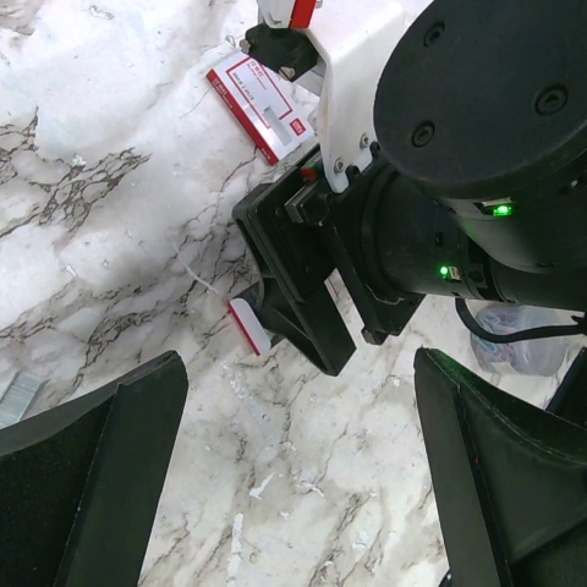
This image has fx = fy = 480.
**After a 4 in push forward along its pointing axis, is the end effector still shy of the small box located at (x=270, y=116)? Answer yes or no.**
yes

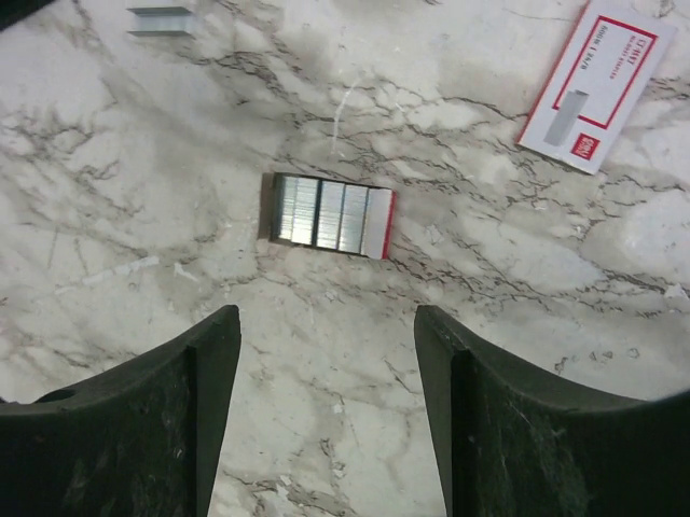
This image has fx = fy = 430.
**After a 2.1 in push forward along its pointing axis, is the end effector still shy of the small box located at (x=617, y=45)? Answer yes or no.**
yes

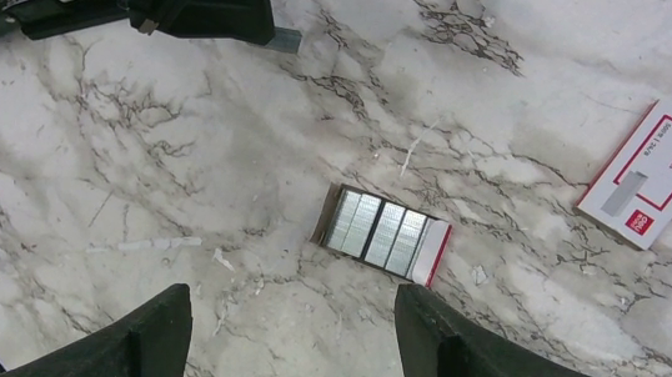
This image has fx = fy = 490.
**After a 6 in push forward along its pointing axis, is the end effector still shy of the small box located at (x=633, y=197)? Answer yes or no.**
no

